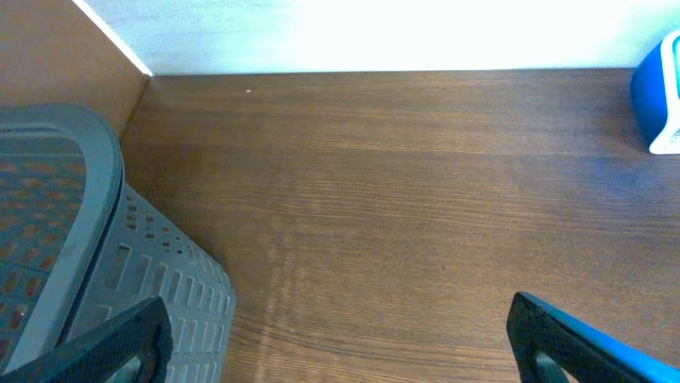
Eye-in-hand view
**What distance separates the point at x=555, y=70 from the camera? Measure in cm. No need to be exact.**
The depth is 50 cm.

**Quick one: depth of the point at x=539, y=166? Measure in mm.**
It's about 445 mm away.

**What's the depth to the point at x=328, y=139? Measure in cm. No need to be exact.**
Around 52 cm.

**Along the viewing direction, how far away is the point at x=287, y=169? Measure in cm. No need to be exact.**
51 cm or so.

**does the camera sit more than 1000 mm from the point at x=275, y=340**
No.

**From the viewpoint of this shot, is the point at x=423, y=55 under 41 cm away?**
No.

